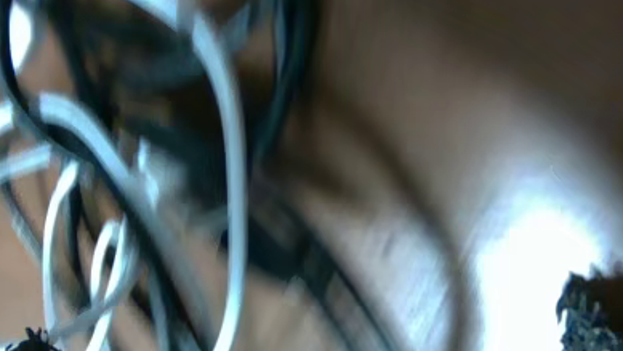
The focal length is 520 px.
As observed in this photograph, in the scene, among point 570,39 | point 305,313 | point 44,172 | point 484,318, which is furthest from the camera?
point 44,172

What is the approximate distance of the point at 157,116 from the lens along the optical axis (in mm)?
144

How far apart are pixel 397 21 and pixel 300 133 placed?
34mm

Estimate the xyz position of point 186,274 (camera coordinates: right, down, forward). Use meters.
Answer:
(-0.038, 0.030, 0.155)

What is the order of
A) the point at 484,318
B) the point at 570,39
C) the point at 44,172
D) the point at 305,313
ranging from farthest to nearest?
the point at 44,172
the point at 305,313
the point at 484,318
the point at 570,39

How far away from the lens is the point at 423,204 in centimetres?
10.7

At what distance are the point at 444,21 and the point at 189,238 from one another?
9.3 centimetres

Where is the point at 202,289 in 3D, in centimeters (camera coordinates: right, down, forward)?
(-3.2, 3.4, 15.3)

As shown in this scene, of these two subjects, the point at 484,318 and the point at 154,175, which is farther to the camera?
the point at 154,175

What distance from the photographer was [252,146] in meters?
0.128

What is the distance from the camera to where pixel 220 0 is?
0.122 meters

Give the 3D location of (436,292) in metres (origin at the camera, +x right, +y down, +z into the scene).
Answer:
(0.026, 0.025, 0.111)

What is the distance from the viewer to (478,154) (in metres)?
0.098

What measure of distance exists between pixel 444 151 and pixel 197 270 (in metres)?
0.084

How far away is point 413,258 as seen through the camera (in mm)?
111

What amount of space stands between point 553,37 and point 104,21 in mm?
117

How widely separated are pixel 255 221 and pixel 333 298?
28 millimetres

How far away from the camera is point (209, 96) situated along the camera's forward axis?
0.432 feet

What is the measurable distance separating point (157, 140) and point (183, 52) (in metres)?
0.027

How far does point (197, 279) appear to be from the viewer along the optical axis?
6.03 inches

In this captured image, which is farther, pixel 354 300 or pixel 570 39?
pixel 354 300

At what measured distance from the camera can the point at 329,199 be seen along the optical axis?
0.393 ft

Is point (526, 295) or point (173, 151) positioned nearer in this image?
point (526, 295)
